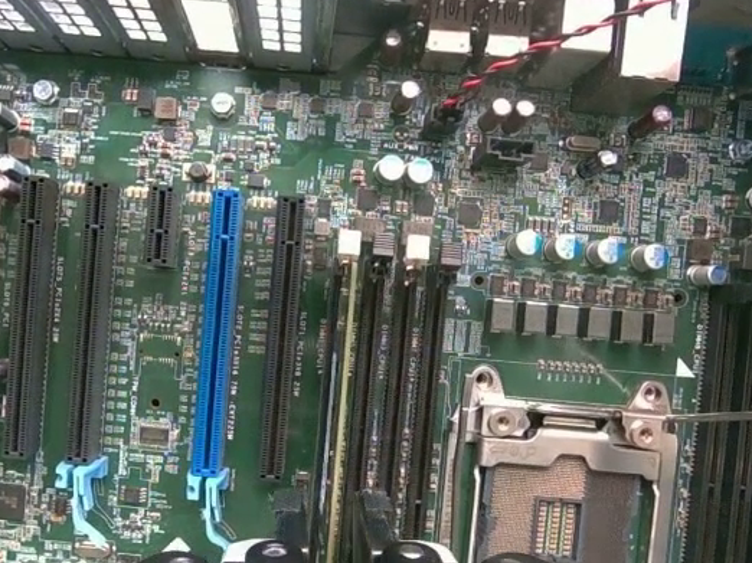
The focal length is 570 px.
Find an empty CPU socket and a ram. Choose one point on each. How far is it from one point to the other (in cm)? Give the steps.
Empty CPU socket: at (564, 507), depth ≈ 18.5 cm
Ram: at (340, 399), depth ≈ 18.3 cm
Gap across the image ≈ 8.2 cm
Depth gap = 18.5 − 18.3 = 0.2 cm
Distance = √(gap across the image² + depth gap²) = √(8.2² + 0.2²) = 8.2 cm
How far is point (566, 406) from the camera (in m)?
0.184
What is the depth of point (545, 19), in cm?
16.5
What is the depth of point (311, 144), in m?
0.186
